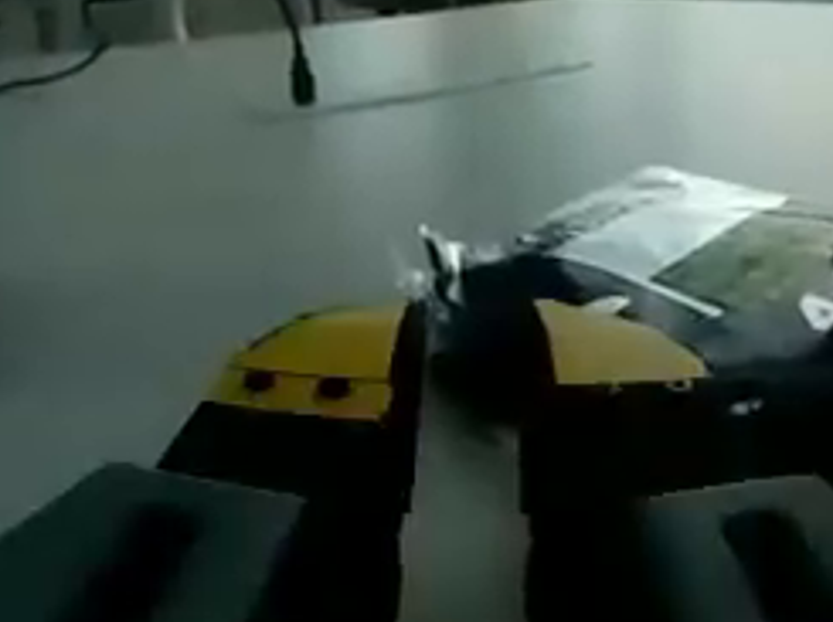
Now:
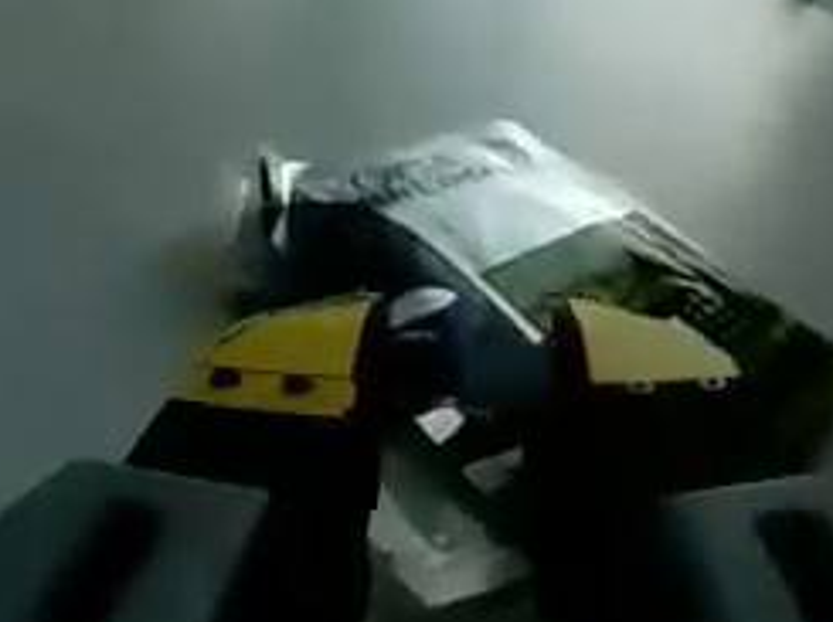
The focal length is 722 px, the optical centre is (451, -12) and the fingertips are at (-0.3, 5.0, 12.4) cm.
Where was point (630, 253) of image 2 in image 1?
[785, 230]
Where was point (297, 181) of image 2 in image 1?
[466, 253]
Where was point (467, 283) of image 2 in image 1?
[639, 288]
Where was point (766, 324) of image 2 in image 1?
out of view
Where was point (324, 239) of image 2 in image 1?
[506, 289]
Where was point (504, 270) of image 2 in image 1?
[674, 269]
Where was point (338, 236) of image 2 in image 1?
[519, 283]
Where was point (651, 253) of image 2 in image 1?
[808, 224]
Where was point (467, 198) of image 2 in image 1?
[626, 227]
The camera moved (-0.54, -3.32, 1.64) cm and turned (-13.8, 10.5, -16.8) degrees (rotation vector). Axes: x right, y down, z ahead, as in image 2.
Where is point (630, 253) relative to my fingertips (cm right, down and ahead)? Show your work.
In image 1: (785, 230)
Lens distortion: too large to triangulate
Depth by eye ~ 20.0 cm
Right of the camera ~ 5.3 cm
Down from the camera ~ 7.9 cm
From the fingertips = (right, down, depth) - fingertips = (5.3, 7.9, 20.0) - (-0.3, 5.0, 12.4) = (5.6, 2.9, 7.6) cm
If I closed now, would that point be between the fingertips? no
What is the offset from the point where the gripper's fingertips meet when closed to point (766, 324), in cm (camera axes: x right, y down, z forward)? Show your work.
In image 1: out of view, so can't triangulate
Depth by eye ~ 17.8 cm
Right of the camera ~ 9.1 cm
Down from the camera ~ 9.8 cm
From the fingertips = (right, down, depth) - fingertips = (9.1, 9.8, 17.8) - (-0.3, 5.0, 12.4) = (9.4, 4.8, 5.4) cm
If I closed now, would that point be between the fingertips? no
